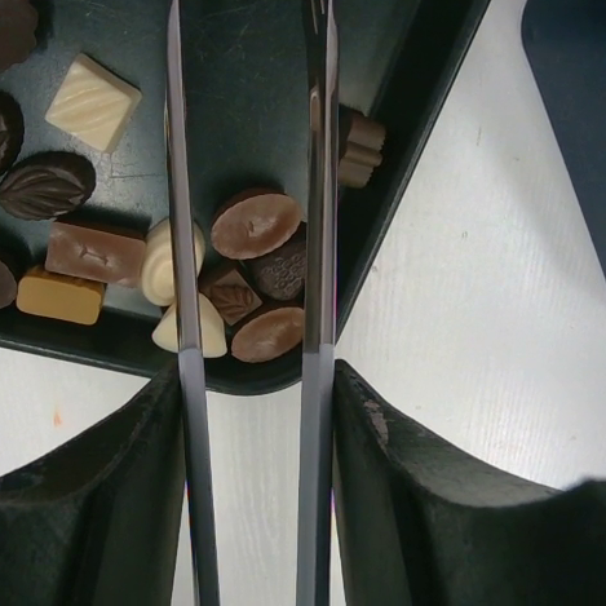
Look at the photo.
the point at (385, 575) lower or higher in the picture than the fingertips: lower
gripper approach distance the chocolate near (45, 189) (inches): 3.2
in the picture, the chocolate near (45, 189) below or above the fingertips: above
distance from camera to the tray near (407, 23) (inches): 8.2
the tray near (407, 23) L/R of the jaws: right
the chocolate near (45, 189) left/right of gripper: left
